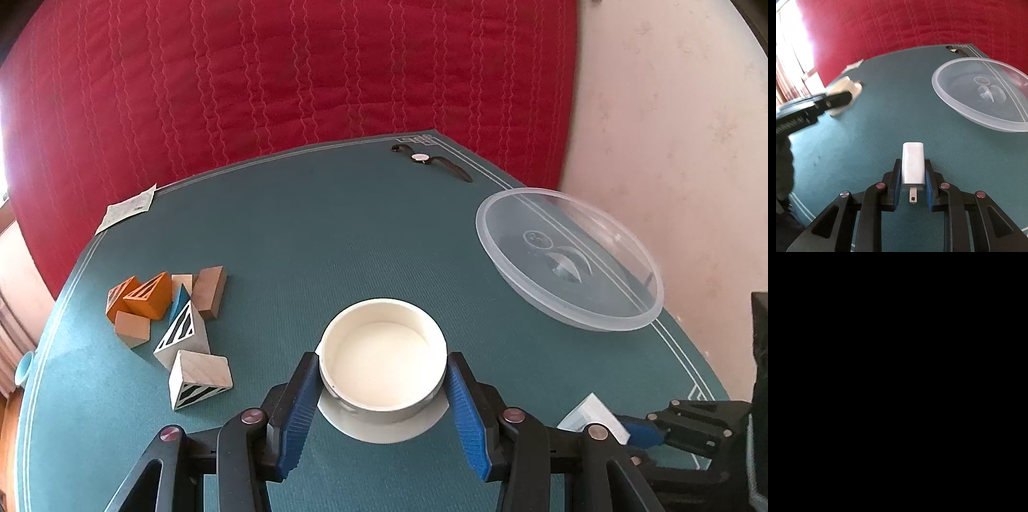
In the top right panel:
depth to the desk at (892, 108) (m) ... 0.219
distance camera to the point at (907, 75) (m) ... 0.302
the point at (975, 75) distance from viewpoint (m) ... 0.214
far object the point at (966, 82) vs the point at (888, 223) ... point at (966, 82)
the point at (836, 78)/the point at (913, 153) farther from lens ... point at (836, 78)
